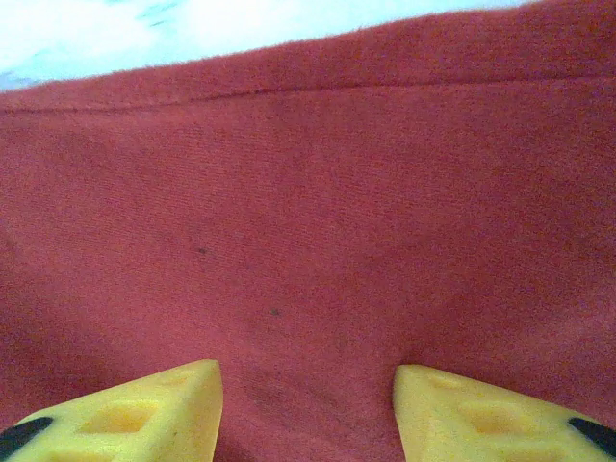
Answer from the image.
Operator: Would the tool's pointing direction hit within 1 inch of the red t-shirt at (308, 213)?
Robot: No.
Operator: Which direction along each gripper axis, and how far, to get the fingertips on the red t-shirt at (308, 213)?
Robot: 0.1 cm to the left, 4.2 cm up and 0.7 cm forward.
